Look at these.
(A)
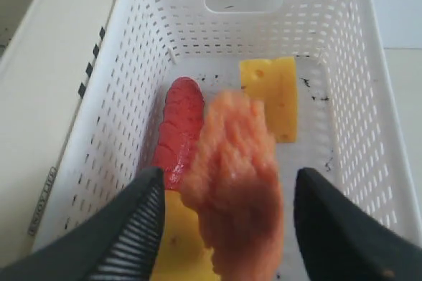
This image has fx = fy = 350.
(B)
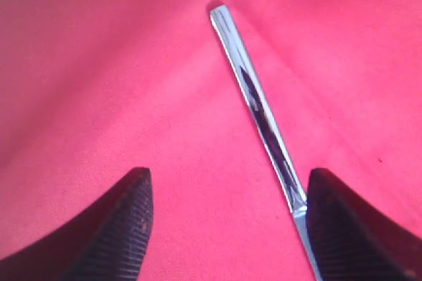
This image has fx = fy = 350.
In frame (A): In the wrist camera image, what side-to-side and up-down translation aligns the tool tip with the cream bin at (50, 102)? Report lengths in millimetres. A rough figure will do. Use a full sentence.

The sideways and vertical offset from the gripper's axis to the cream bin at (50, 102) is 72mm to the left and 17mm up.

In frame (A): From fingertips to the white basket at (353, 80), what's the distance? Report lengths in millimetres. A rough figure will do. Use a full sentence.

The Euclidean distance from the gripper fingertips to the white basket at (353, 80) is 116mm.

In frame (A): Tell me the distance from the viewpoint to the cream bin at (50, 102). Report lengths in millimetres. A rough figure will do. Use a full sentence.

The range from the camera to the cream bin at (50, 102) is 147mm.

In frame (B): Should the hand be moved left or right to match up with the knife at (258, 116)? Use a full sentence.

Relative to the gripper, the knife at (258, 116) is on the right.

